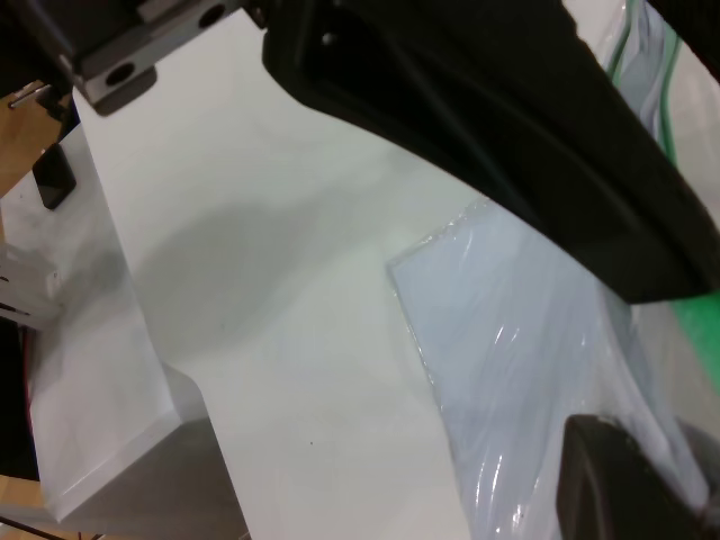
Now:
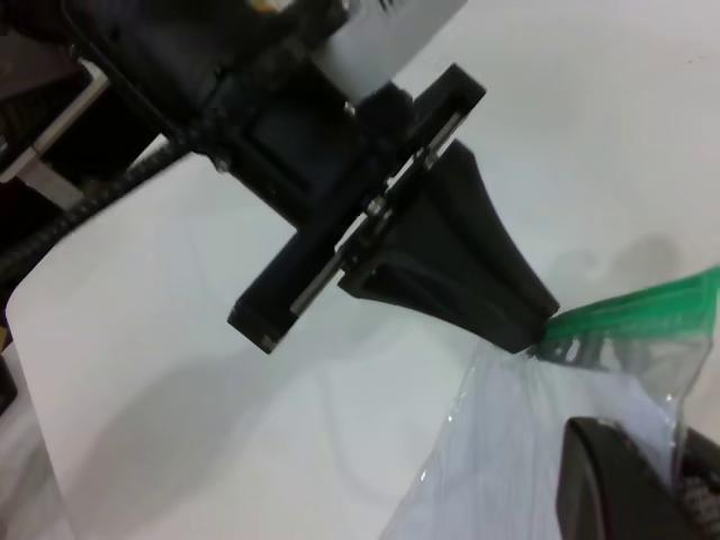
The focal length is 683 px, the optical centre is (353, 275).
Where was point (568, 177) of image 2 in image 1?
out of view
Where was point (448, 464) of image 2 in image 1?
[552, 298]
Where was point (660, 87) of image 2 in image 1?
out of view
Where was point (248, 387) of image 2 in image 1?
[332, 198]
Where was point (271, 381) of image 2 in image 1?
[358, 194]
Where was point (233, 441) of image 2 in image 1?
[313, 251]
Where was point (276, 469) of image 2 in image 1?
[358, 283]
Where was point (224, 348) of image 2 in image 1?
[308, 154]
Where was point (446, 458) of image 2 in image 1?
[550, 292]
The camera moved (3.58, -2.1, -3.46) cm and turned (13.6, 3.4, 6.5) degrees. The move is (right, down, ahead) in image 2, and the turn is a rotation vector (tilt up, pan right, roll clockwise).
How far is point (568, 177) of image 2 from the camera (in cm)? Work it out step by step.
Same point in image 1: out of view, so can't triangulate
Depth by eye ≈ 45.9 cm
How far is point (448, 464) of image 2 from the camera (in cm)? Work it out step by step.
Same point in image 1: (552, 298)
Lens distortion: small
Corrected for the turn = (552, 298) rotated by (-13.6, -3.4, -6.5) degrees = (525, 442)
Disparity in x = 525 - 448 = 77 px
Pixels from centre = 525 - 353 = 172 px
Depth = (focal length · move right - pixels from centre · move ahead) / disparity = (683 · 3.58 - 172 · (-3.46)) / 77 = (2445.14 - (-595.12)) / 77 = 3040.26 / 77 = 39.5 cm
